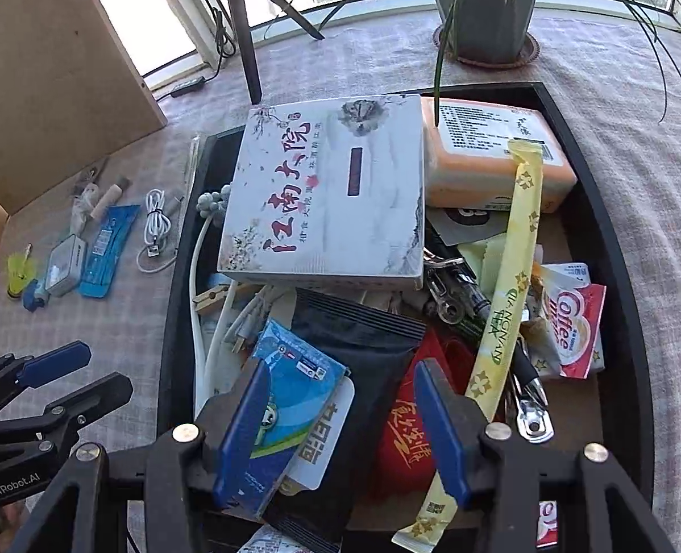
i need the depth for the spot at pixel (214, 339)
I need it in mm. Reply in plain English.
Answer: From the viewpoint of this photo, the spot at pixel (214, 339) is 223mm away.
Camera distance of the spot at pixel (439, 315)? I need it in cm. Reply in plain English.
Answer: From where the picture was taken, the spot at pixel (439, 315) is about 21cm away.
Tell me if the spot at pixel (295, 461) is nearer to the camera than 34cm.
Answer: Yes.
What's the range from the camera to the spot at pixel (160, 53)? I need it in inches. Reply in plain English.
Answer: The spot at pixel (160, 53) has a depth from the camera of 18in.
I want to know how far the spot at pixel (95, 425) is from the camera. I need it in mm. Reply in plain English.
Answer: Seen from the camera, the spot at pixel (95, 425) lies at a depth of 273mm.
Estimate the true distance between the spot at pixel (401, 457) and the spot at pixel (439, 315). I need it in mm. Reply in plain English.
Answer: The estimated distance from the spot at pixel (439, 315) to the spot at pixel (401, 457) is 91mm.
